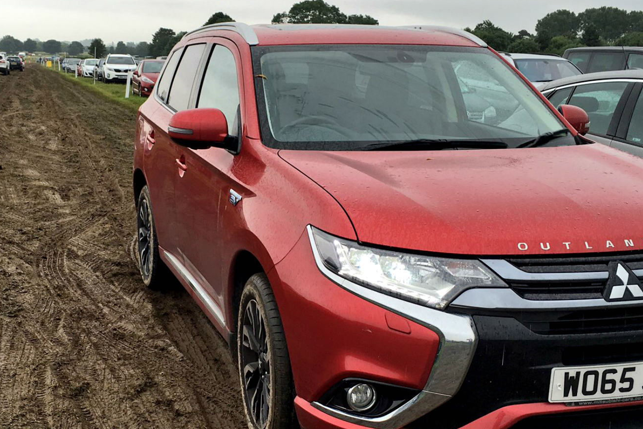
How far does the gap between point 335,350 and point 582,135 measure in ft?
8.20

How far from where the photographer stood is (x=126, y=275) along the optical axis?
6.59 metres

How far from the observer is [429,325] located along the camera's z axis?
8.98 feet

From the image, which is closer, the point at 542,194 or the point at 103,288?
the point at 542,194

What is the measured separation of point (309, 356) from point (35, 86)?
124 ft

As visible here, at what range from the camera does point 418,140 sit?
402 centimetres

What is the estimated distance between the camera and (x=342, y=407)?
299 centimetres

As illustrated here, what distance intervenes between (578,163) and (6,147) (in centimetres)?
1243

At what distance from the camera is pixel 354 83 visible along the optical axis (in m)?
4.27

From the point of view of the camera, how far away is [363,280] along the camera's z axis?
9.42ft

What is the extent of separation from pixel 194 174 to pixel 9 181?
7.02 metres

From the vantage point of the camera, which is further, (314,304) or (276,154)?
(276,154)

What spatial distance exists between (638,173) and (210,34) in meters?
2.84

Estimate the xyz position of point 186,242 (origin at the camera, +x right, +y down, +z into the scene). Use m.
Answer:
(-0.77, 0.16, 4.85)

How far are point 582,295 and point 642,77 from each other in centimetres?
411

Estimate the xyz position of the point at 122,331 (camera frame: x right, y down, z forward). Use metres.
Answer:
(-1.24, 0.73, 5.30)

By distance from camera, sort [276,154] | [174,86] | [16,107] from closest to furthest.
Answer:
1. [276,154]
2. [174,86]
3. [16,107]

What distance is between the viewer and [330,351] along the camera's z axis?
9.63 feet

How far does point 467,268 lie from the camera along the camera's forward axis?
280 centimetres

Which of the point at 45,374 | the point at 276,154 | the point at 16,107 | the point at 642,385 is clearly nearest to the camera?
the point at 642,385

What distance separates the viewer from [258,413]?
3.69m

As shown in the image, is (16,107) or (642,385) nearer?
(642,385)

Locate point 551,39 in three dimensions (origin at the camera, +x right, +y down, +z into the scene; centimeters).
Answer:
(1744, -1328, 6344)
